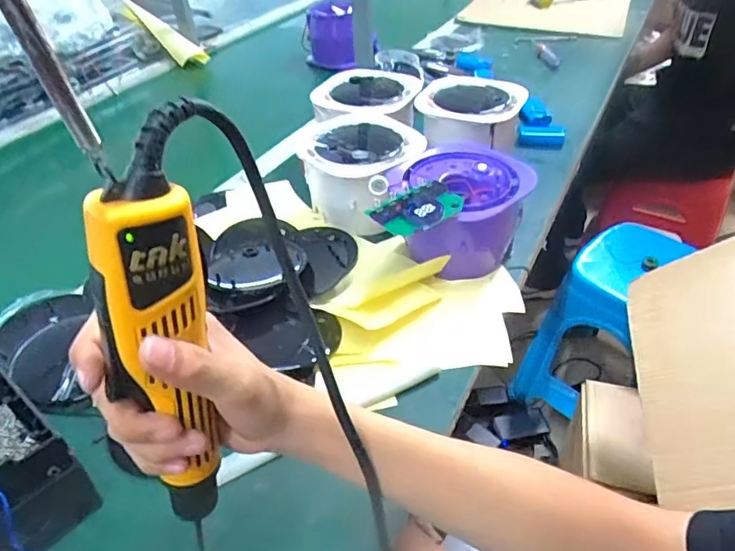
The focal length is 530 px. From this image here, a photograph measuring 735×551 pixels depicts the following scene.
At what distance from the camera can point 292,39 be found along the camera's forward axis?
43.06 inches

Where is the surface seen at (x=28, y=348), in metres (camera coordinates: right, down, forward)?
(-0.327, 0.070, 0.536)

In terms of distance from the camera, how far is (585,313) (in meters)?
1.09

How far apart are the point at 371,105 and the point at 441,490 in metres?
0.54

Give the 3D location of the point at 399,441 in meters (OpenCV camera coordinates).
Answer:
(0.020, 0.102, 0.326)

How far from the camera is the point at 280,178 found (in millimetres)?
718

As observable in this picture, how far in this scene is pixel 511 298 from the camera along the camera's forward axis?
1.837ft

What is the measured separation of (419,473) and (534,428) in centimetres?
106.2

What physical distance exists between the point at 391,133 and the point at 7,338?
466 millimetres

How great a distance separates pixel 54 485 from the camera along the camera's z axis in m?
0.40

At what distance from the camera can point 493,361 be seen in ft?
1.65

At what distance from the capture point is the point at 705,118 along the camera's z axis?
1.38m

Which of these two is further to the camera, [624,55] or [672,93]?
[672,93]

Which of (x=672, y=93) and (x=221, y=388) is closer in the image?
(x=221, y=388)

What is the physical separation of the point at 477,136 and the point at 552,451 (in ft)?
2.86

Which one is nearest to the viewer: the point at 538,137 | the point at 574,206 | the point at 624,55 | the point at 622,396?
the point at 538,137

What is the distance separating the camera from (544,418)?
50.77 inches

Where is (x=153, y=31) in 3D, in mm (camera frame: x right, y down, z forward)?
(-434, -498, 1114)

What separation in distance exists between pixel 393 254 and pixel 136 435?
38.9 cm

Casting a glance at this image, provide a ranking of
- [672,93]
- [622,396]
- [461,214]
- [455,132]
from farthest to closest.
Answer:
[672,93], [622,396], [455,132], [461,214]

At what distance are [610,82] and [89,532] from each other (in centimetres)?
122.5

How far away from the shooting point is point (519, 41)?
1186 mm
